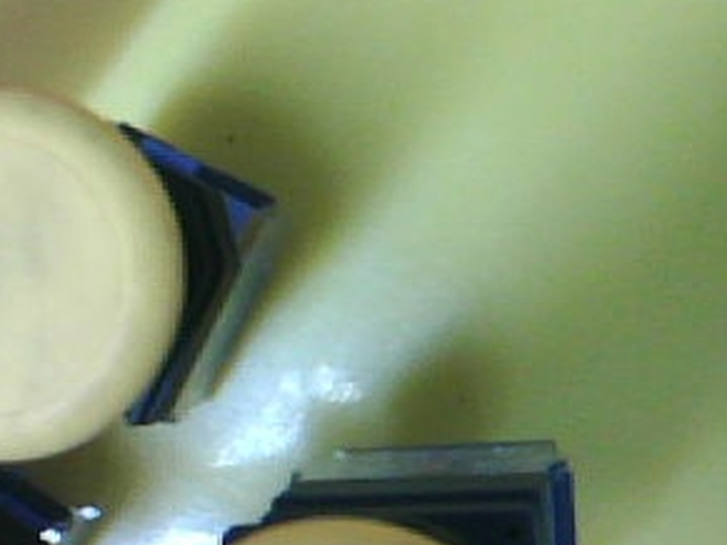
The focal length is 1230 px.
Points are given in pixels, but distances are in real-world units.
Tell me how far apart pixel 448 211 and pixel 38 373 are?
85 mm

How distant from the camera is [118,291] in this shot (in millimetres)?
125

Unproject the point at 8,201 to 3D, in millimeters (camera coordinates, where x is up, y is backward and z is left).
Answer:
(7, -125, 36)

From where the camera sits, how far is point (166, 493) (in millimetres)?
197

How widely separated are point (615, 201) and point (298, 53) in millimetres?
54

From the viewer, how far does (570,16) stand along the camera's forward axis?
192 mm

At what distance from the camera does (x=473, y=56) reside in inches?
7.61

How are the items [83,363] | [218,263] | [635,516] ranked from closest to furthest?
[83,363] < [218,263] < [635,516]

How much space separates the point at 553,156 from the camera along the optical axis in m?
0.192

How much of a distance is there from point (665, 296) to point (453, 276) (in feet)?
0.106

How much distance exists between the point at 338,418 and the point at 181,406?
0.095 feet

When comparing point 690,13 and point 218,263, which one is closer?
point 218,263

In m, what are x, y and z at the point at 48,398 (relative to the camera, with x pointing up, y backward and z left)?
(-0.013, -0.125, 0.032)

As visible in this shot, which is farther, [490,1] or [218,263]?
[490,1]

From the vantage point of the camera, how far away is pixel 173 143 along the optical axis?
0.649ft

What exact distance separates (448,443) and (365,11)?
6.9cm

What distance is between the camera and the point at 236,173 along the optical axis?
197mm

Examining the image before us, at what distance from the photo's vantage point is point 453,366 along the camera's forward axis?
0.193 m

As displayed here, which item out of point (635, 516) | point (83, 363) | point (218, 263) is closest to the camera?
point (83, 363)

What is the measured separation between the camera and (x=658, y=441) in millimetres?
189

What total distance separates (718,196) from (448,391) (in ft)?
0.164

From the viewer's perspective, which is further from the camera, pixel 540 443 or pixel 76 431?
pixel 540 443

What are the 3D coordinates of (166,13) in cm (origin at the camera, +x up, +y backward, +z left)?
(4.1, -19.8, 3.1)
